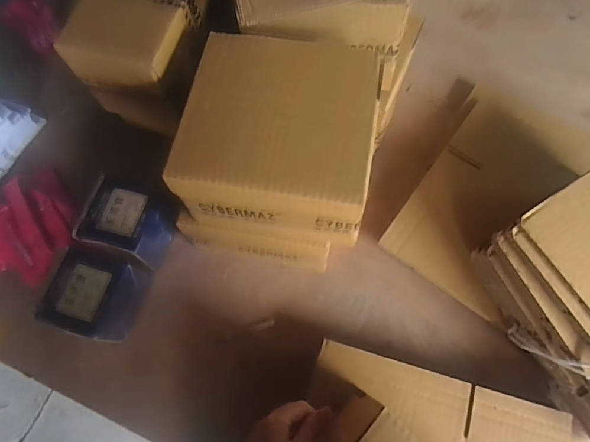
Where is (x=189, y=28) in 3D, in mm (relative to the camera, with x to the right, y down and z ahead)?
(-138, -253, 520)

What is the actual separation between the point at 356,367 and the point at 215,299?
0.777 feet

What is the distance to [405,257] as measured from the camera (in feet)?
2.025

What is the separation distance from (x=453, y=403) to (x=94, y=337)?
488mm

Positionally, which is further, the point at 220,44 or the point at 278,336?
the point at 278,336

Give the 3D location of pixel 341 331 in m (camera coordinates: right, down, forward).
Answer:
(0.071, 0.168, 0.603)

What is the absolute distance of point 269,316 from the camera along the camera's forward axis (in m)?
0.614

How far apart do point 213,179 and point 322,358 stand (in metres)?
0.303

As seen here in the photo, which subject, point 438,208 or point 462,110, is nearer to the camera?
point 438,208

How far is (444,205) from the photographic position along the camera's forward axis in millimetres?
635

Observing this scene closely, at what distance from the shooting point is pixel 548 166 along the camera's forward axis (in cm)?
64.3

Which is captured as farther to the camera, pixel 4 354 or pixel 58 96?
pixel 58 96

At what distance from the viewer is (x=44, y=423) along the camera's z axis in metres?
1.301

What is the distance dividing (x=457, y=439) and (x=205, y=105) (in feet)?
1.683

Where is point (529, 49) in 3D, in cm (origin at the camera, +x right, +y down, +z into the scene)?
(44.9, -32.8, 76.0)

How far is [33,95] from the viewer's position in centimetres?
78.7

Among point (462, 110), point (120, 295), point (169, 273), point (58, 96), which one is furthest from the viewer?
point (58, 96)

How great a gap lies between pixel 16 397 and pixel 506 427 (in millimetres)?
1529

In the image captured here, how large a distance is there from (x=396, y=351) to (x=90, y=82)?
1.858 ft

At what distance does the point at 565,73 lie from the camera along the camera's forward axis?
74.1cm

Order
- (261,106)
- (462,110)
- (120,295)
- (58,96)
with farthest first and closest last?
1. (58,96)
2. (462,110)
3. (120,295)
4. (261,106)

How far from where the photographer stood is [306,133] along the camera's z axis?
407 millimetres

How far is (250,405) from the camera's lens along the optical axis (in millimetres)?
582
